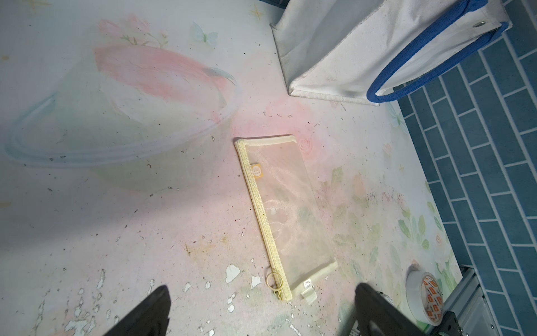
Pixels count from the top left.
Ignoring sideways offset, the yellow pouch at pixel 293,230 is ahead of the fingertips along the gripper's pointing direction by 172 millimetres.
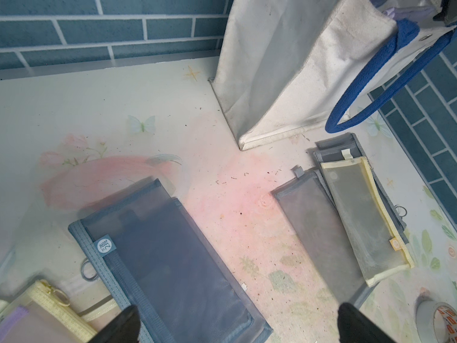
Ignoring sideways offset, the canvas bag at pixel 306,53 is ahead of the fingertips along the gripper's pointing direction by 209 millimetres.
